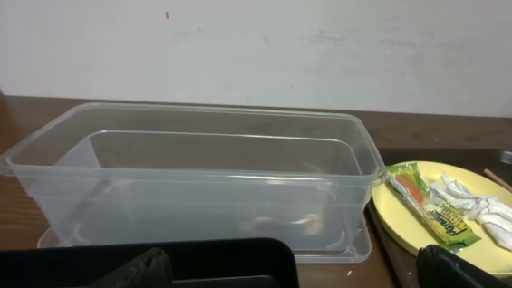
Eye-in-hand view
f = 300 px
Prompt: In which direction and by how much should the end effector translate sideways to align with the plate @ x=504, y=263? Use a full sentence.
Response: In the left-right direction, the plate @ x=504, y=263 is displaced from the claw by 21.5 centimetres right.

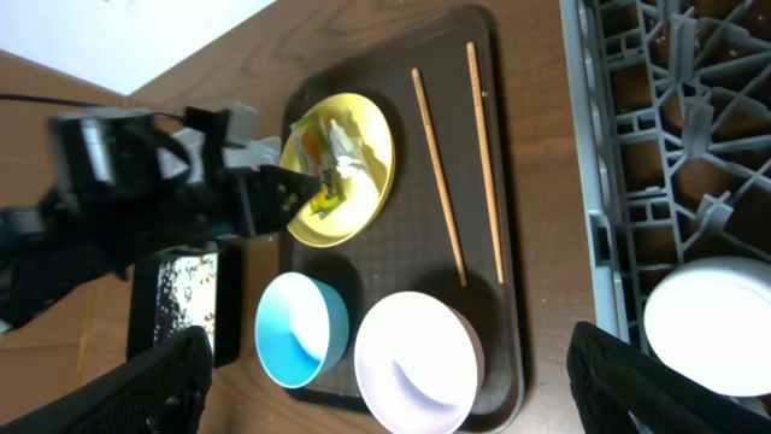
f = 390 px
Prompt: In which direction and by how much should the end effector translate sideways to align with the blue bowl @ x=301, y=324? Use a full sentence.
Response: In the left-right direction, the blue bowl @ x=301, y=324 is displaced from the claw by 9.9 centimetres left.

